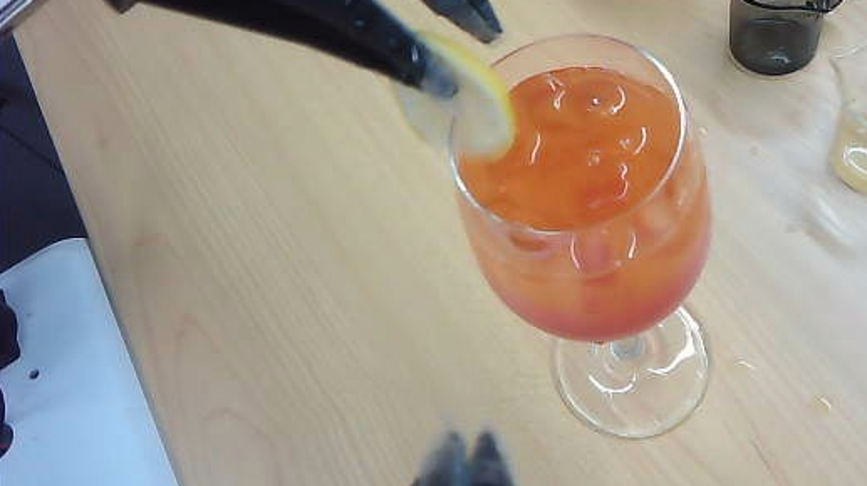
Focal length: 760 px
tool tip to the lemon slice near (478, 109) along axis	0.120 metres.
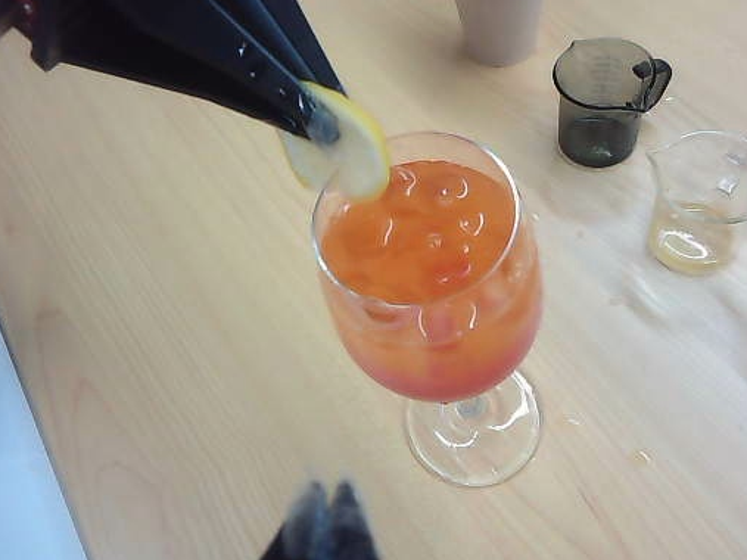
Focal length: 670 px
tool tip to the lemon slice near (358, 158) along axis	0.120 metres.
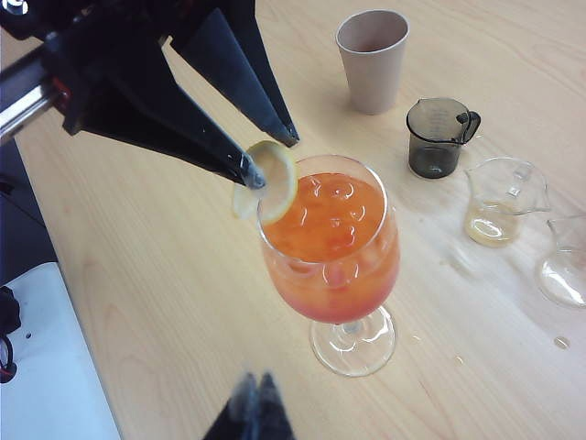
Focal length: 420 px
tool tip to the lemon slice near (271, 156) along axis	0.136 metres.
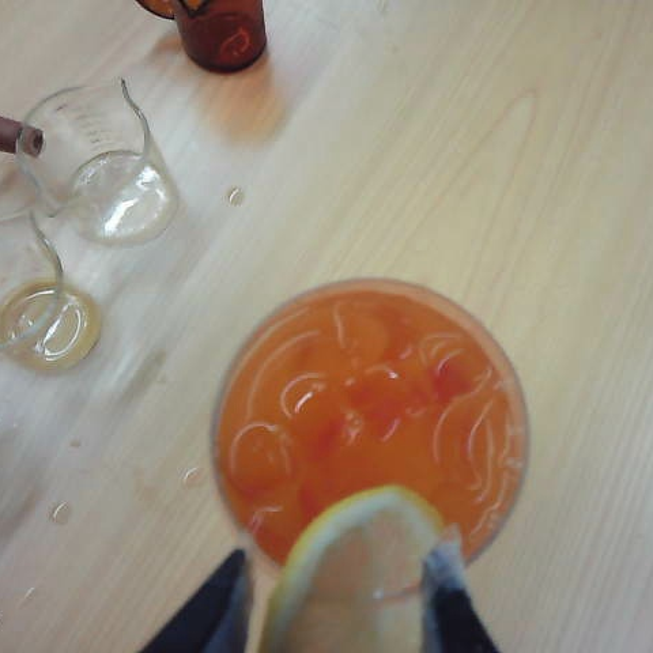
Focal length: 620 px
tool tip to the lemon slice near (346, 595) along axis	0.008 metres.
